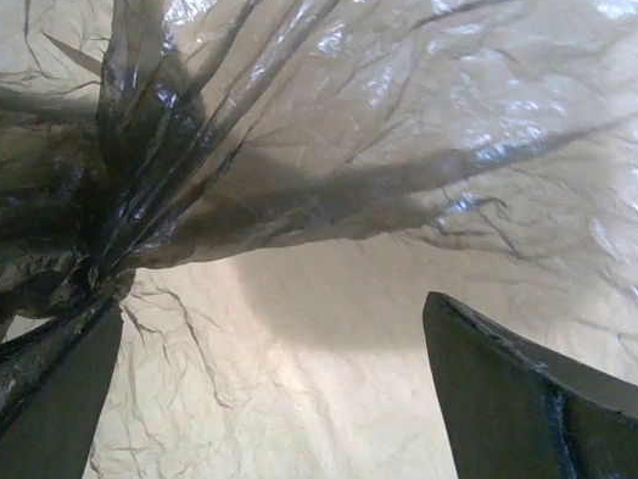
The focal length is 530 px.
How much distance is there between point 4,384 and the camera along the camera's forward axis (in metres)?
0.084

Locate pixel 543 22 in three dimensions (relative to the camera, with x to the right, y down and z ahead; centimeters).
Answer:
(8.3, -8.1, 19.8)

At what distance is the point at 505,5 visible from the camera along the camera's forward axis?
19.6 centimetres

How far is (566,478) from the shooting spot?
0.260 ft

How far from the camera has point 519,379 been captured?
0.309 ft

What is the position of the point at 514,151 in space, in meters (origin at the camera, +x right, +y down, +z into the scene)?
(0.075, -0.034, 0.208)

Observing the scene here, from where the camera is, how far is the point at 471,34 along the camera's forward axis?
0.199m

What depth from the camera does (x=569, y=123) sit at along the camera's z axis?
0.679 ft

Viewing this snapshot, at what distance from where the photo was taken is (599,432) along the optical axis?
0.235 ft

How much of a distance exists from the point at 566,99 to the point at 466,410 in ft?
0.458

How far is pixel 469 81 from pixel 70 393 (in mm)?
171

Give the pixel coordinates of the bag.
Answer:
(123,178)

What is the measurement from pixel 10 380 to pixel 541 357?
0.313 feet

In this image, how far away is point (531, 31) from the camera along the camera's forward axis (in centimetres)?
19.9
